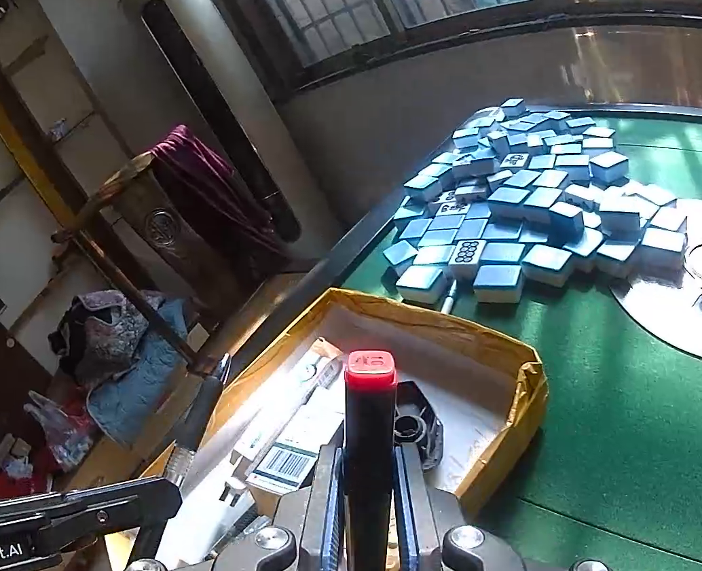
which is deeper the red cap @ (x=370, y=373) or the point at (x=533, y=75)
the point at (x=533, y=75)
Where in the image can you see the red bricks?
can't see any red bricks
